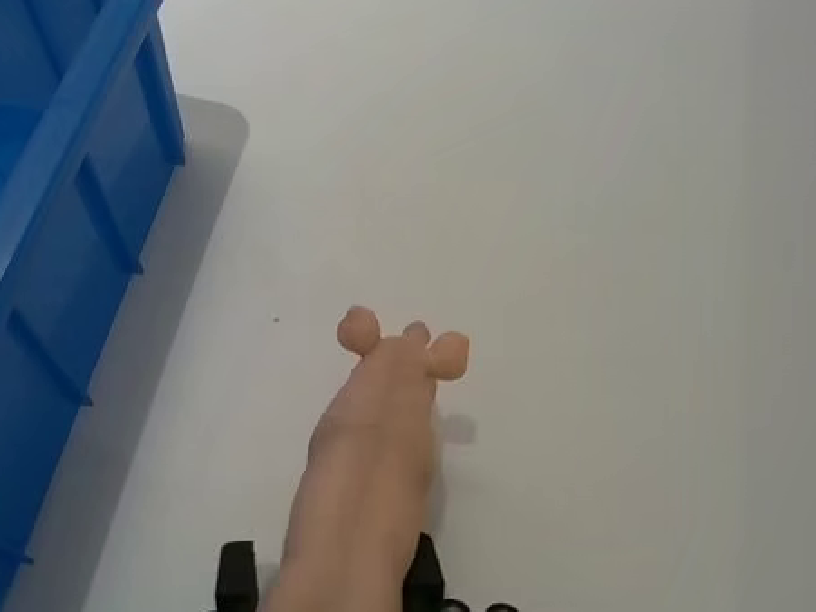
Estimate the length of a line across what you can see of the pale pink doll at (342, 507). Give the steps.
Actual size: about 2.9 cm
Edge pixels: (295, 495), (423, 528)
Size in the image = sqrt((423 - 295)^2 + (528 - 495)^2) = 132 px
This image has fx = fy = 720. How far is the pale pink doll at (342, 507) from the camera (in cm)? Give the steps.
Depth = focal length * actual size / size in the image = 720 * 2.9 / 132 = 15.8 cm
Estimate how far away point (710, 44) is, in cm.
26.9
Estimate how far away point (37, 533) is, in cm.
19.4
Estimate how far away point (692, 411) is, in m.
0.202
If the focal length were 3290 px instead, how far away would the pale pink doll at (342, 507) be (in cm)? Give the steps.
Depth = focal length * actual size / size in the image = 3290 * 2.9 / 132 = 72.3 cm
